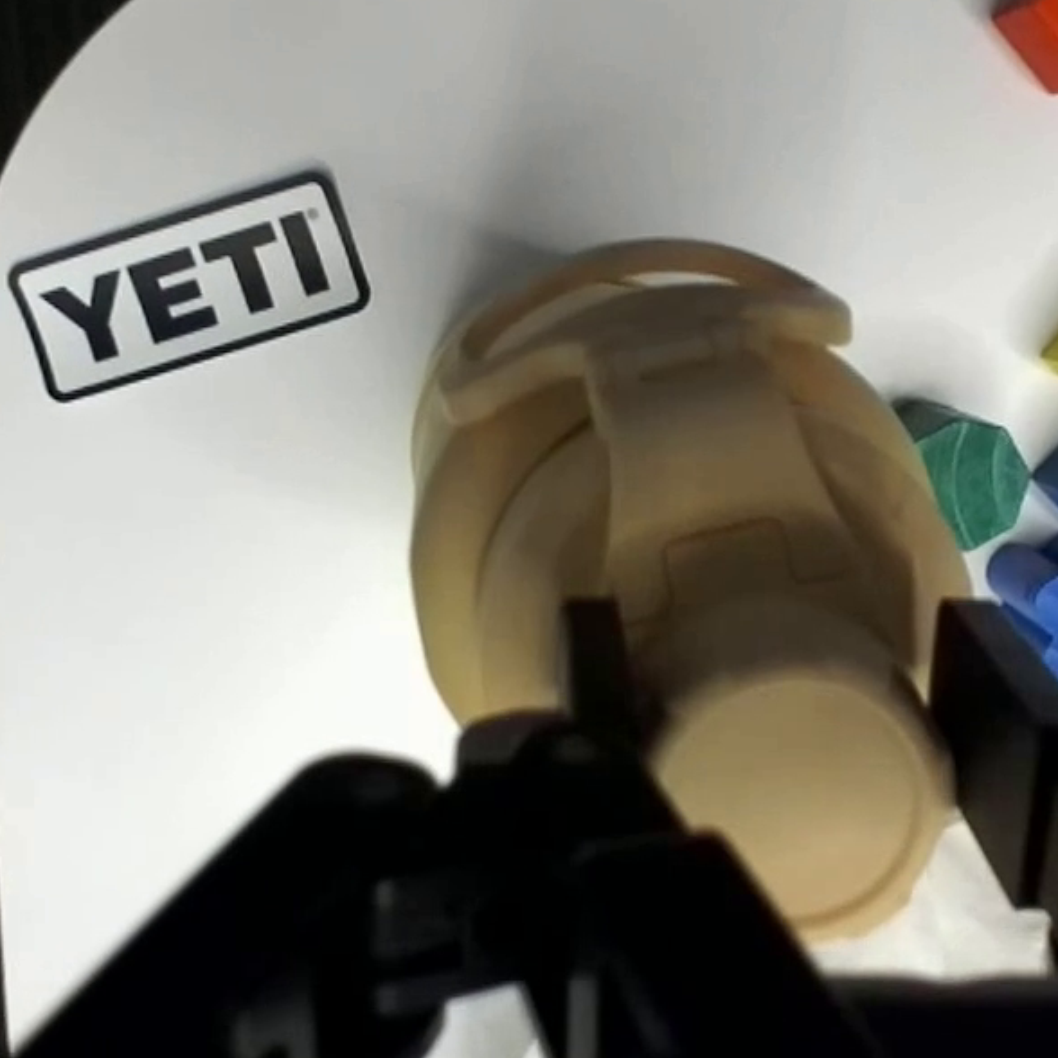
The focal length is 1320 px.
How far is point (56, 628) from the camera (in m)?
0.426
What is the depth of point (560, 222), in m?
0.399
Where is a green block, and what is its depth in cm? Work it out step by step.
Position in the image: (976, 465)
Endpoints: (945, 405), (1004, 533)
Size in the image = √((1004 − 945)² + (533 − 405)²) = 141 px
True size ≈ 4.1 cm
Depth = focal length × true size / size in the image = 1320 × 4.1 / 141 = 38.4 cm
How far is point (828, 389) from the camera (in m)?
0.198
